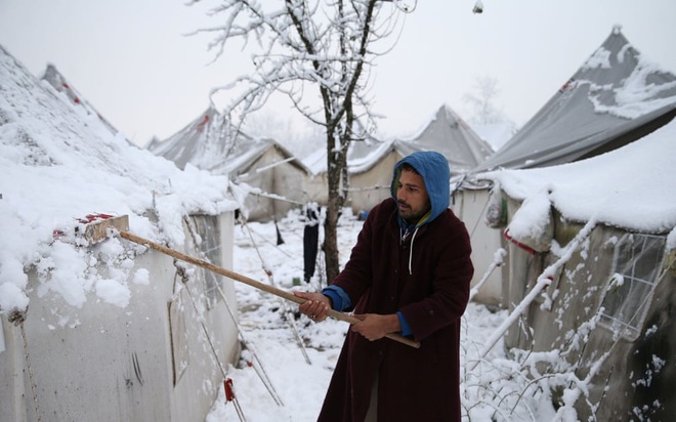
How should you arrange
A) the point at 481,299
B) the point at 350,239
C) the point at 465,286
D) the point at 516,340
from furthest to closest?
1. the point at 350,239
2. the point at 481,299
3. the point at 516,340
4. the point at 465,286

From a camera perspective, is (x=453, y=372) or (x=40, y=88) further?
(x=40, y=88)

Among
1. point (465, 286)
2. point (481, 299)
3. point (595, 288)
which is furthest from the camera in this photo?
point (481, 299)

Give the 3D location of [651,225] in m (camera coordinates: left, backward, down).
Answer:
(-1.90, -2.19, 0.09)

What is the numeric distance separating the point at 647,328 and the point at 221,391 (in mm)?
3597

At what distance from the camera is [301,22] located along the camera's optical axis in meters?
4.61

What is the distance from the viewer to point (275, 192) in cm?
1608

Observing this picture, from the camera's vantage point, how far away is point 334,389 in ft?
6.09

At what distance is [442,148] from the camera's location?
13.8 meters

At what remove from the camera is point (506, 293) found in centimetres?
552

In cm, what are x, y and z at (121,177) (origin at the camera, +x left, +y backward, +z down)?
(150, -251, -23)

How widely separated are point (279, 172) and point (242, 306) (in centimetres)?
1011

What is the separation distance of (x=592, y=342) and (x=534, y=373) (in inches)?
19.2

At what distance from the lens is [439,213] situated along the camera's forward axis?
5.24 feet

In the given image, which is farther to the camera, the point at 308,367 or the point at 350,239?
the point at 350,239

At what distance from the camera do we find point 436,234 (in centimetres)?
158

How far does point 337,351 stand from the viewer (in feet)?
15.5

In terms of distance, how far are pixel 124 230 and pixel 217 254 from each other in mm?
2167

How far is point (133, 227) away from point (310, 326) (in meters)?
3.84

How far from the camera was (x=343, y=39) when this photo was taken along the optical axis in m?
4.92

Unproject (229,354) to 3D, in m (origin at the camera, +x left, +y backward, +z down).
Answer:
(1.27, -4.25, 1.69)

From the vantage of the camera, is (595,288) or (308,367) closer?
(595,288)

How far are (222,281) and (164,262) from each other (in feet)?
5.94
